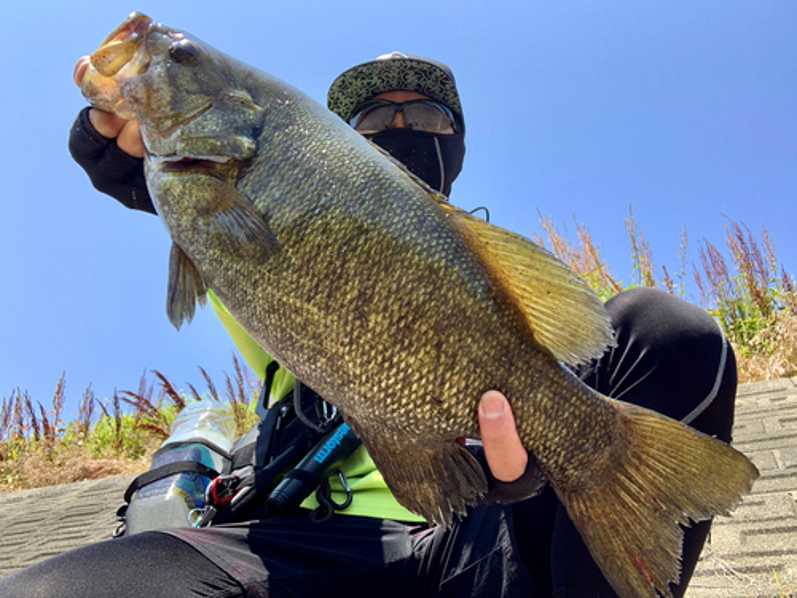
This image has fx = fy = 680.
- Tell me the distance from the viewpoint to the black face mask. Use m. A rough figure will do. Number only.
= 0.97
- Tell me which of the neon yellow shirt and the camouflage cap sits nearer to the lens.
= neon yellow shirt
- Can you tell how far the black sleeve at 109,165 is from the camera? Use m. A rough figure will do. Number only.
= 0.74
